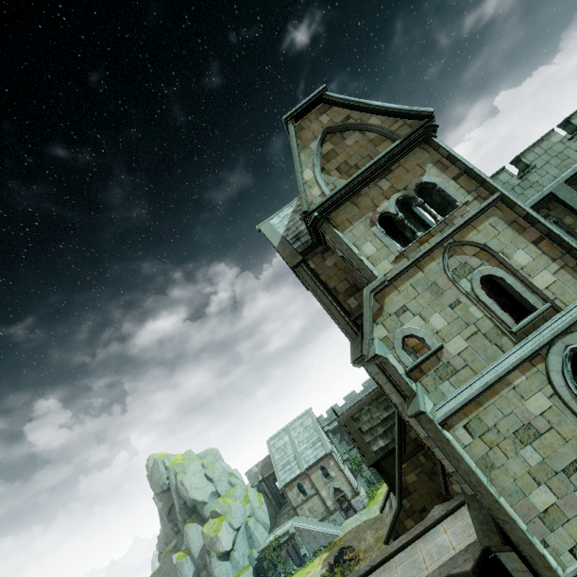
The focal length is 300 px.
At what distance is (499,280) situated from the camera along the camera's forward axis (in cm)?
1078

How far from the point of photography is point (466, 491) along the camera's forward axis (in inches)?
437

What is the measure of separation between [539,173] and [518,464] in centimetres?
1200

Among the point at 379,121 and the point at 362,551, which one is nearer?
the point at 379,121

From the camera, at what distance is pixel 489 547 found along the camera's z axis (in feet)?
34.1

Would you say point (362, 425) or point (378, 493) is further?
point (378, 493)

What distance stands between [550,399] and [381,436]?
12.5 meters

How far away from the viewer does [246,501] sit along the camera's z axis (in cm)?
4411

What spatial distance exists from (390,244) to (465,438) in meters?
6.96

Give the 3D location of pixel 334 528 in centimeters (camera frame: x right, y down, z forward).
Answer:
(585, 2996, 3841)

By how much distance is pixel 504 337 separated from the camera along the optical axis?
1014 centimetres

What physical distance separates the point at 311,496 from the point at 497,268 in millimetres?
41522

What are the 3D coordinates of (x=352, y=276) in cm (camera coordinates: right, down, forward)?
(306, -61, 1434)

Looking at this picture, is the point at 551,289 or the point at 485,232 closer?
the point at 551,289

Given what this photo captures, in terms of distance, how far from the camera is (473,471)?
29.7ft

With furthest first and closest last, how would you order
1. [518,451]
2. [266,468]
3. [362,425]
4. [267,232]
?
1. [266,468]
2. [362,425]
3. [267,232]
4. [518,451]

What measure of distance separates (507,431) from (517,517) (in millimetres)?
2238

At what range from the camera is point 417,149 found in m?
12.6

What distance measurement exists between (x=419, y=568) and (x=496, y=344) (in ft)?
31.3

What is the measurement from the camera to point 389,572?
13.2 meters

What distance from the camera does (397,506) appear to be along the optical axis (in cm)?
1782

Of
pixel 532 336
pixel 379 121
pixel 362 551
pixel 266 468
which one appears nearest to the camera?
pixel 532 336

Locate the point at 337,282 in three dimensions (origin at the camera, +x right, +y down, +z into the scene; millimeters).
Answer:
(2361, -299, 14434)
